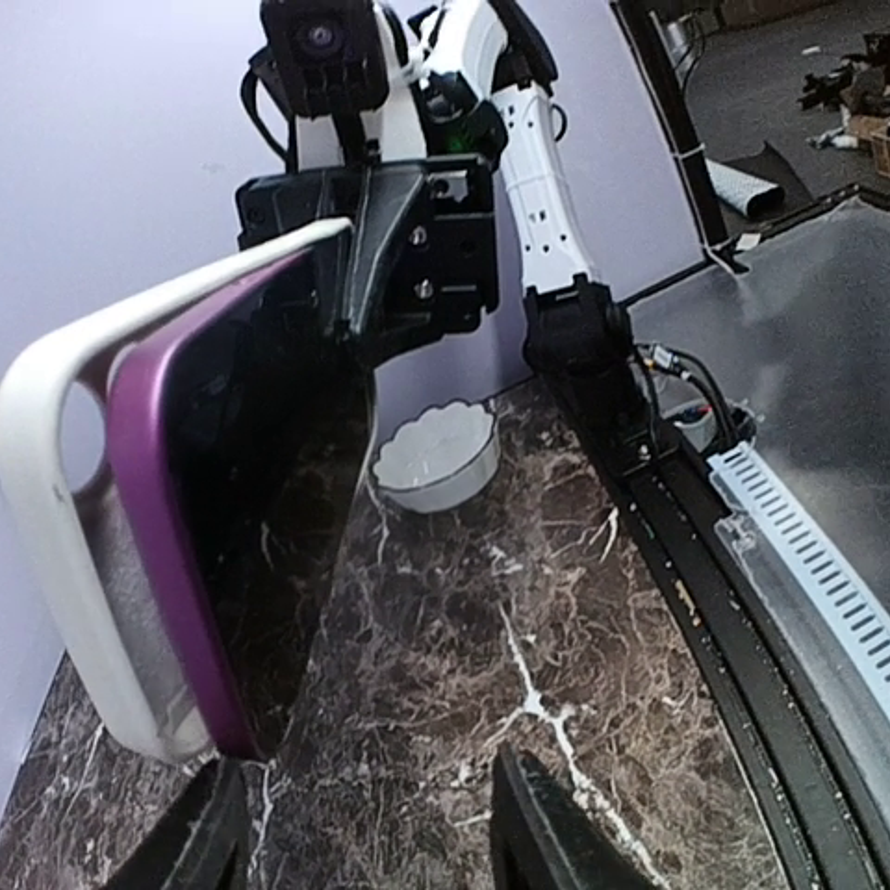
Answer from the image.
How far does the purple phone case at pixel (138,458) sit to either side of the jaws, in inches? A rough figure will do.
Left 1 in.
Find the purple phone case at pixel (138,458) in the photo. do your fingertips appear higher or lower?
Lower.
